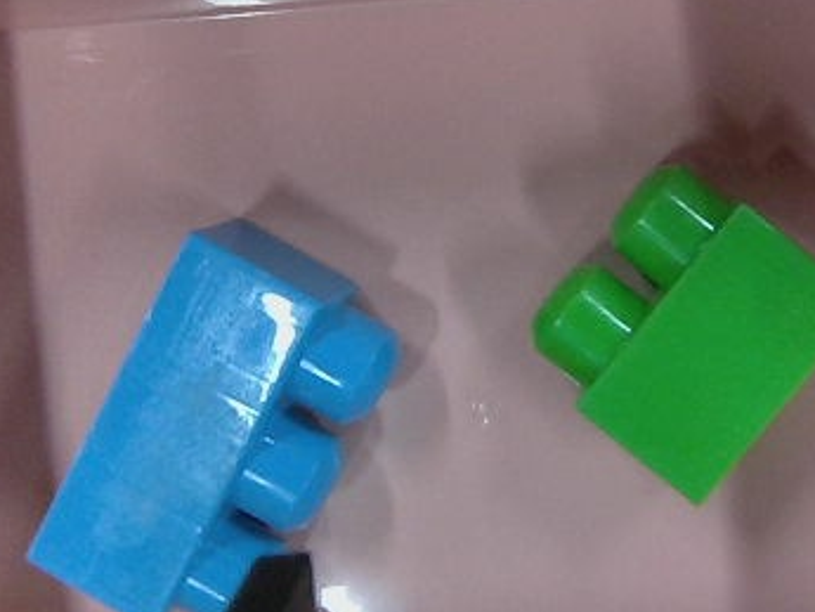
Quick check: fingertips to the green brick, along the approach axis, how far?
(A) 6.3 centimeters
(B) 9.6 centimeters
B
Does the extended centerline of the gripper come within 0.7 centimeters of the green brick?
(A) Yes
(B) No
B
